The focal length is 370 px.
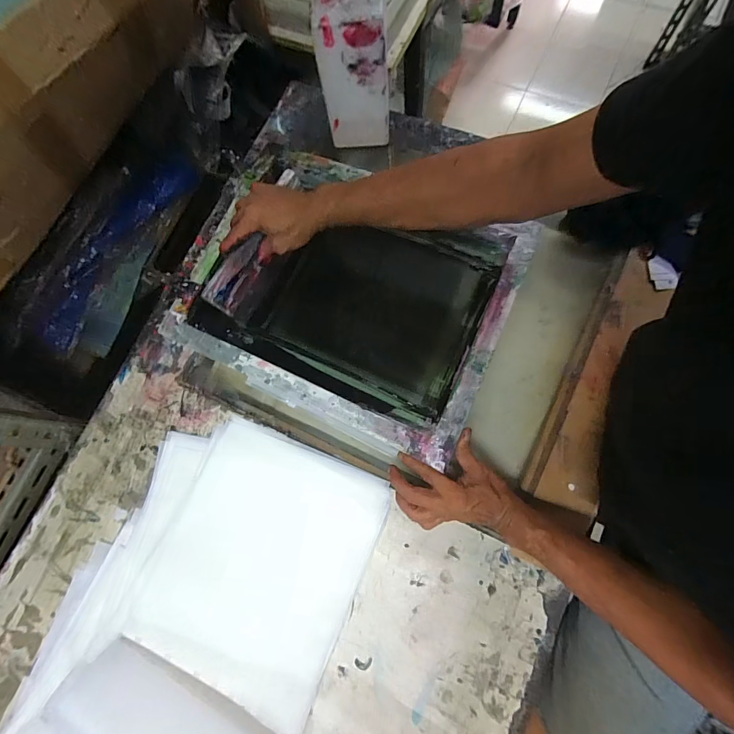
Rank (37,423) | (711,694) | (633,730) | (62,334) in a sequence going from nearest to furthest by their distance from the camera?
1. (711,694)
2. (633,730)
3. (37,423)
4. (62,334)

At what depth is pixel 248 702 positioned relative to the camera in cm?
44.4

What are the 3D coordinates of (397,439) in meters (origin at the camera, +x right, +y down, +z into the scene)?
(0.038, 0.090, 0.461)

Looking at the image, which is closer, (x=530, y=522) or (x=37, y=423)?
(x=530, y=522)

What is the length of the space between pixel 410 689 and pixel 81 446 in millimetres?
564

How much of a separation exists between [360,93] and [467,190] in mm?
280

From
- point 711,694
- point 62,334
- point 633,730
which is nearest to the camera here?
point 711,694

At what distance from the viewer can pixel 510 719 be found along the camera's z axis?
43.9 centimetres

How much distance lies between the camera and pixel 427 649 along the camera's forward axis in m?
0.47

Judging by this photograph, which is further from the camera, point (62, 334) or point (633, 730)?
point (62, 334)

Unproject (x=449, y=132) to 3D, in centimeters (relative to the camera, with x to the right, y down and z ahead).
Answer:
(13.8, -39.2, 61.9)

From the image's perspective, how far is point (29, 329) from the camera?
683mm

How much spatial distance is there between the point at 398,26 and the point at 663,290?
0.70 m

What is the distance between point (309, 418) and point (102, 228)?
59.3 cm

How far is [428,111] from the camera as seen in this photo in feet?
5.20

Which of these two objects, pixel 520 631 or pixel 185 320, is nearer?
pixel 520 631

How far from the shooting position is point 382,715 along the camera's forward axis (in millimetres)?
454

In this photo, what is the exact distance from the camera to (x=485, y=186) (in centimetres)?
37.9

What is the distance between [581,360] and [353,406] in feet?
1.09

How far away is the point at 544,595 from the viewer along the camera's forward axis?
0.47 metres

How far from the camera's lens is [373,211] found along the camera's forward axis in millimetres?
425

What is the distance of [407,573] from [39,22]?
724mm

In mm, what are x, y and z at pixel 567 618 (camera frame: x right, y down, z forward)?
(247, 308, 454)
